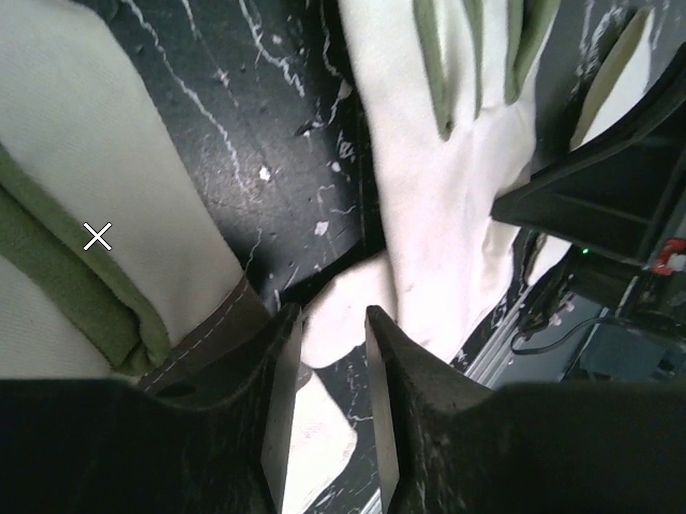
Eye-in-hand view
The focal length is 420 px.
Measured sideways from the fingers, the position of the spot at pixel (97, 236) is 2.2in to the left.
